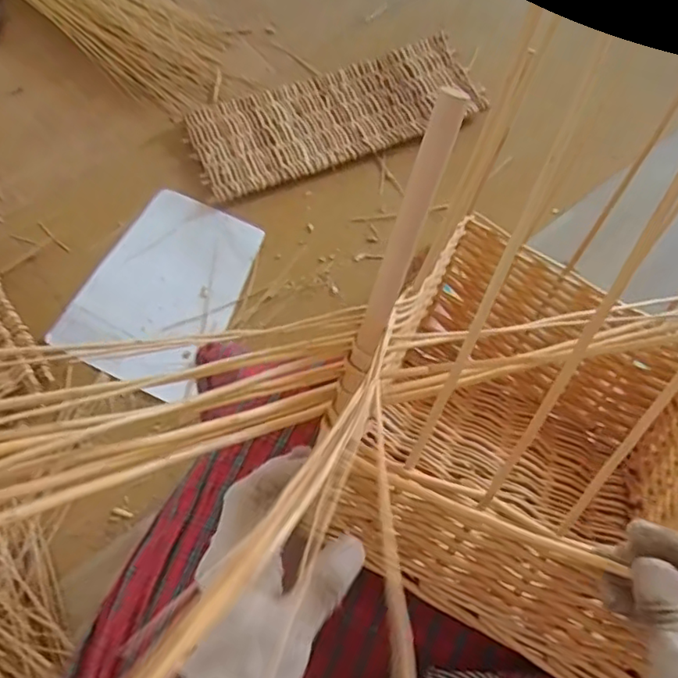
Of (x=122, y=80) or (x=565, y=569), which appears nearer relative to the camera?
(x=565, y=569)

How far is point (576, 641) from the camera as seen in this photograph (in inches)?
17.14

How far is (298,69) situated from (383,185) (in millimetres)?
317

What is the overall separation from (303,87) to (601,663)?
3.423 feet

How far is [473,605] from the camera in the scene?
0.455 meters

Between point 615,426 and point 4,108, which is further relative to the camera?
point 4,108

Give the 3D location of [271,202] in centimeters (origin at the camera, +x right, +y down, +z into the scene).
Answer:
(-11.8, -23.9, 103.9)

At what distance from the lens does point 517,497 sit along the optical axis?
572 mm

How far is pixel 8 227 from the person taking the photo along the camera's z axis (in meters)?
1.033

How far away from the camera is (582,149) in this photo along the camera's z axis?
116.0 cm

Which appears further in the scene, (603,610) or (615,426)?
(615,426)

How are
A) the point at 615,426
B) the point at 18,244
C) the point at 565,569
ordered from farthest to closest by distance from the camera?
the point at 18,244 > the point at 615,426 > the point at 565,569

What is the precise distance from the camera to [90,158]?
107.6cm

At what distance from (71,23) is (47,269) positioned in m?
0.509

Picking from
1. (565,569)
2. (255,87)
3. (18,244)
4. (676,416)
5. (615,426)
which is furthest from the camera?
(255,87)

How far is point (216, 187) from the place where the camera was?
1041mm

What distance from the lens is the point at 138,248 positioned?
3.293ft

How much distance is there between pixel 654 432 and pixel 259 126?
841mm

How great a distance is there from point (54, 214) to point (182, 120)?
0.286m

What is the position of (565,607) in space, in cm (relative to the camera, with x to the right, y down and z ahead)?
(16.2, 19.2, 42.5)

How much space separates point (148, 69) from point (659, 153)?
0.931 m

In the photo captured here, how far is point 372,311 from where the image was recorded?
36.2 centimetres

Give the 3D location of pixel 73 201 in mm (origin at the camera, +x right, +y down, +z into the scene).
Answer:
(-473, -246, 1058)
